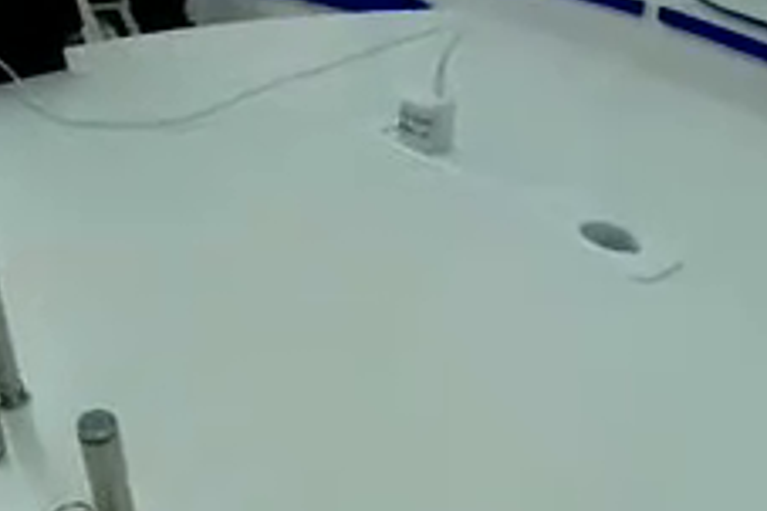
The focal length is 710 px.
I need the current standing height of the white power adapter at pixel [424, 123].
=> Around 0.04 metres.
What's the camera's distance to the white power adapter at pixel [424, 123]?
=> Around 0.50 metres.
